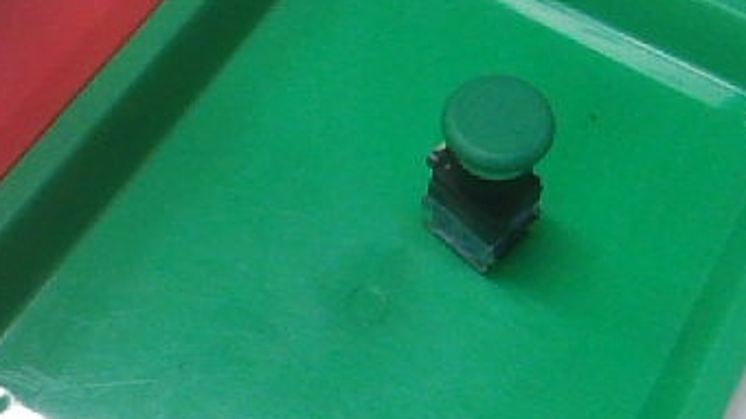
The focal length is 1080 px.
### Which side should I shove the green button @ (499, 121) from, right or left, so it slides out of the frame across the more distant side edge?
right

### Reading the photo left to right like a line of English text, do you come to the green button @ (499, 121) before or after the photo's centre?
after

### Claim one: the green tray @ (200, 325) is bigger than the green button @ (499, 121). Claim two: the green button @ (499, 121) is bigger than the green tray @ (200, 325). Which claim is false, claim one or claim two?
claim two

